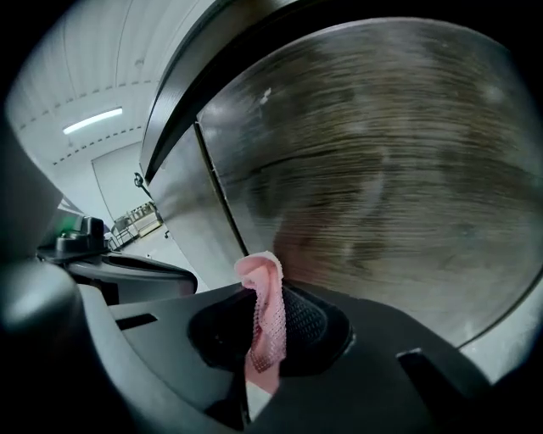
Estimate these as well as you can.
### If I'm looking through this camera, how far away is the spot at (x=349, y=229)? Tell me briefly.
Close to 7.1 cm.

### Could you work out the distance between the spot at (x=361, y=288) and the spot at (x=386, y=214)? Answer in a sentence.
It's about 7.0 cm.

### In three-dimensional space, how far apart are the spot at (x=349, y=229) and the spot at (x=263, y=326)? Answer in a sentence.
My estimate is 9.2 cm.

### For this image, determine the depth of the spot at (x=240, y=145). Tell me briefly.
Somewhere near 8.4 cm.

